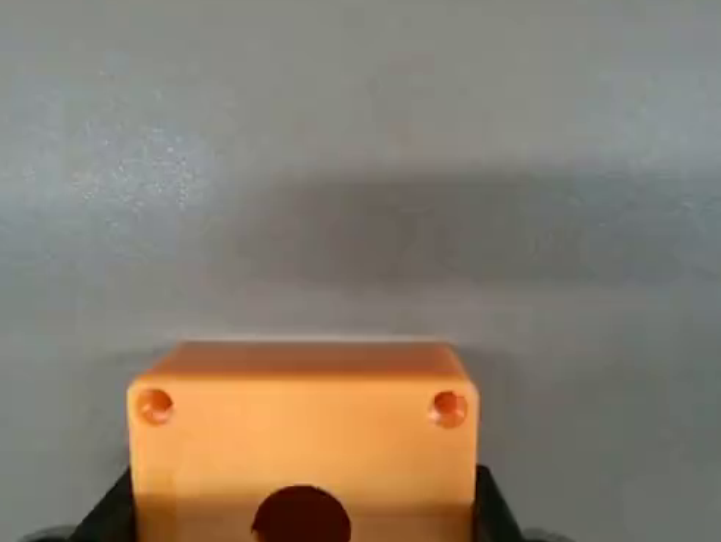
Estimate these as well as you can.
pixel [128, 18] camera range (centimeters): 14.3
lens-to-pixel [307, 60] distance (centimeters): 14.5
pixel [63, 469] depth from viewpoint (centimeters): 15.5
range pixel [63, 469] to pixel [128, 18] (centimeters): 12.2
